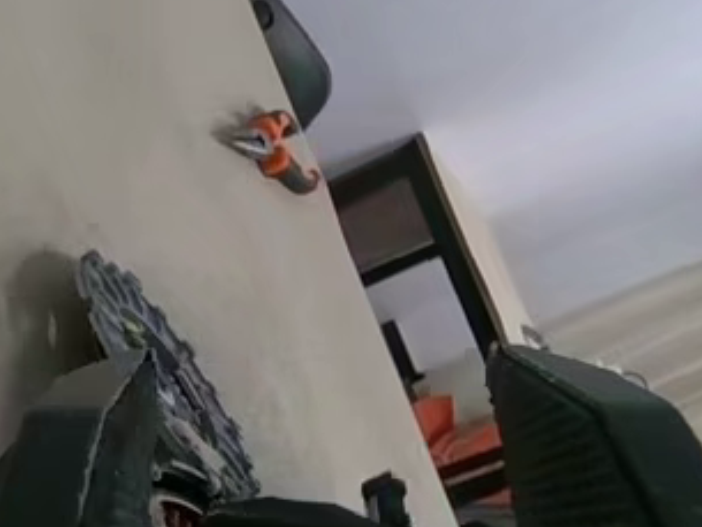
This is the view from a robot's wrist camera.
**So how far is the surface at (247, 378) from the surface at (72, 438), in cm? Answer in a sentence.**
A string stretched from the surface at (247, 378) to the surface at (72, 438) would measure 29.6 centimetres.

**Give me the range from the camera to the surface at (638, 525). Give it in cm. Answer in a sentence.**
From the viewpoint of this photo, the surface at (638, 525) is 7.0 centimetres away.

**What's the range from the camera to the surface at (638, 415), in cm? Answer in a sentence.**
From the viewpoint of this photo, the surface at (638, 415) is 7.9 centimetres away.

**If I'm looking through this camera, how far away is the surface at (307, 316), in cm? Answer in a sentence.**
Relative to the camera, the surface at (307, 316) sits at a depth of 50.7 centimetres.

